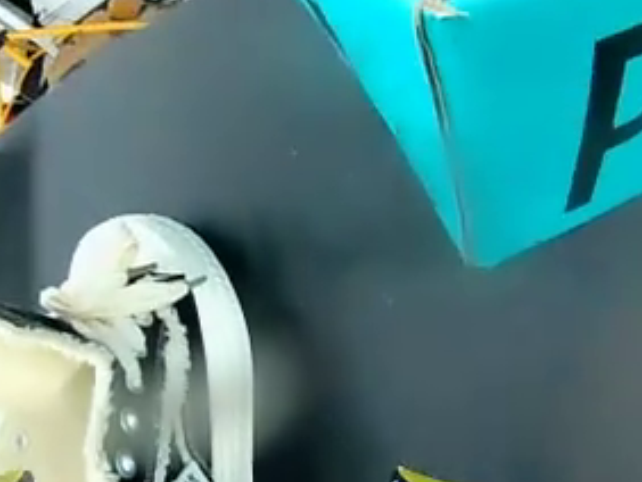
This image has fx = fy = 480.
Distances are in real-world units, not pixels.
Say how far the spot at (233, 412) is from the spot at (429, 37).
18.4cm

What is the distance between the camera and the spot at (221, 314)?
23.3cm

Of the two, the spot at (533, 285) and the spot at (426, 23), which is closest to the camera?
the spot at (426, 23)

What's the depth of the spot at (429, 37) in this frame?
9.7cm

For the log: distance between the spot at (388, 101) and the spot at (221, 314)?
13.0cm

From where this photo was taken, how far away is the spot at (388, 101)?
20.7cm

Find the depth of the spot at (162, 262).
22.2cm

